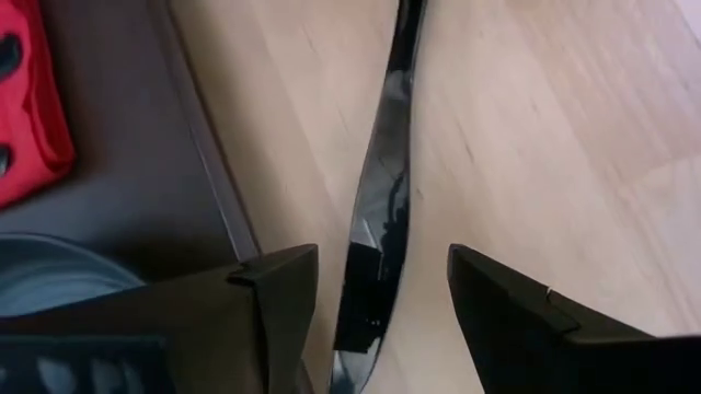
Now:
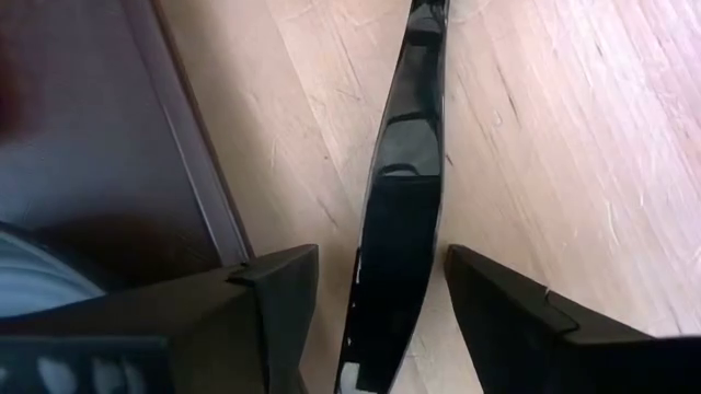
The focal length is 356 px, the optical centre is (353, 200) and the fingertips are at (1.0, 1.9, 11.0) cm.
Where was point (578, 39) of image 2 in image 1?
[518, 100]
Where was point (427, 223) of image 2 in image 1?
[399, 243]
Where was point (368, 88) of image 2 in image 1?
[355, 139]
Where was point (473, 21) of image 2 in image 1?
[436, 86]
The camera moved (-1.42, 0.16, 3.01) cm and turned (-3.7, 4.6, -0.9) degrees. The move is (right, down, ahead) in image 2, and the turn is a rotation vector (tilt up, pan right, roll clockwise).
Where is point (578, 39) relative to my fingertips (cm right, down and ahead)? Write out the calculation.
In image 1: (518, 100)
Lens distortion: small
Without the rotation = (518, 100) rotated by (3.7, -4.6, 0.9) degrees = (489, 81)
Parallax in x = 489 - 578 = -89 px
Pixels from centre = 489 - 353 = 136 px
Depth = (focal length * move right - pixels from centre * move ahead) / parallax = (356 * (-1.42) - 136 * 3.01) / (-89) = (-505.52 - 409.36) / (-89) = -914.88 / (-89) = 10.3 cm
Right of the camera = (x - centre x) * depth / focal length = (578 - 353) * 10.3 / 356 = 6.5 cm
Down from the camera = (y - centre y) * depth / focal length = (39 - 200) * 10.3 / 356 = -4.7 cm
Offset = (right, down, depth) - fingertips = (6.5, -4.7, 10.3) - (1.0, 1.9, 11.0) = (5.5, -6.6, -0.7) cm
Would closing now pinch that exact spot? no
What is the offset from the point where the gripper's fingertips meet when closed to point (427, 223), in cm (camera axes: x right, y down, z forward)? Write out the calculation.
In image 1: (399, 243)
Lens distortion: small
Without the rotation = (399, 243) rotated by (3.7, -4.6, 0.9) degrees = (369, 220)
Parallax in x = 369 - 427 = -58 px
Pixels from centre = 369 - 353 = 16 px
Depth = (focal length * move right - pixels from centre * move ahead) / parallax = (356 * (-1.42) - 16 * 3.01) / (-58) = (-505.52 - 48.16) / (-58) = -553.68 / (-58) = 9.5 cm
Right of the camera = (x - centre x) * depth / focal length = (427 - 353) * 9.5 / 356 = 2.0 cm
Down from the camera = (y - centre y) * depth / focal length = (223 - 200) * 9.5 / 356 = 0.6 cm
Offset = (right, down, depth) - fingertips = (2.0, 0.6, 9.5) - (1.0, 1.9, 11.0) = (1.0, -1.3, -1.5) cm
Would closing now pinch that exact spot? maybe
